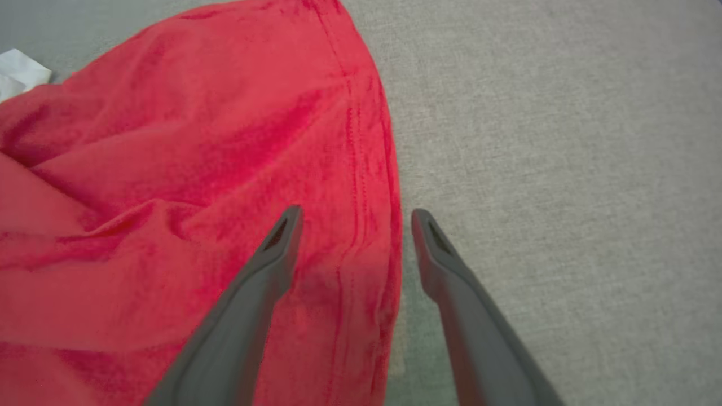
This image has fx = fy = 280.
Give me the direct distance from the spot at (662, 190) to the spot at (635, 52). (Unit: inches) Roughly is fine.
It's about 3 in.
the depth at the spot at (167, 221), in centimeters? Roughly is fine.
Close to 13 cm.
